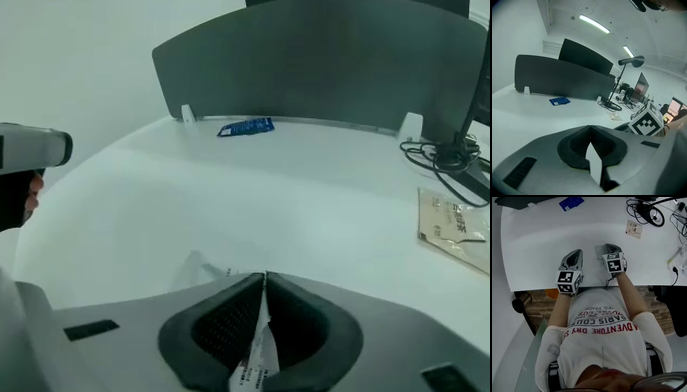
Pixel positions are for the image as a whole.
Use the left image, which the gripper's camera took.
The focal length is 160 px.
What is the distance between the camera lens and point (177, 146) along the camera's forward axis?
34.9cm

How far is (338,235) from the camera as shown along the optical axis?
12.8cm

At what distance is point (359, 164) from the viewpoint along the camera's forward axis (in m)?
0.195

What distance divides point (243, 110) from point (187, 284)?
39.1cm

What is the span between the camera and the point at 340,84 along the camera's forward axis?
23.9 centimetres

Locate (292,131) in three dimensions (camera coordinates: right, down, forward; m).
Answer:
(0.093, -0.129, 0.308)

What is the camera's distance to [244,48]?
0.282m

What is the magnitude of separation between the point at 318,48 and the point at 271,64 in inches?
3.90

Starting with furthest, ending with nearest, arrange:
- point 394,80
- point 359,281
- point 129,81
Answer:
point 129,81
point 394,80
point 359,281

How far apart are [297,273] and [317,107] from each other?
32.0cm

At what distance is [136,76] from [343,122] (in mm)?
823

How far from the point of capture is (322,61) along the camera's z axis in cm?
23.0

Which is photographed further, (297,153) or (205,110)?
(205,110)

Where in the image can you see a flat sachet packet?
(454, 225)

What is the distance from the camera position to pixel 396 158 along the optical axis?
19.0 cm

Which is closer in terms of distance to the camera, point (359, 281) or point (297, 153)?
point (359, 281)

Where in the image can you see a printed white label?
[254,368]

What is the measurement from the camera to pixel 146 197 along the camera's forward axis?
0.227 metres

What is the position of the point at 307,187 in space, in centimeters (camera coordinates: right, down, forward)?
(7.1, -0.9, 18.1)
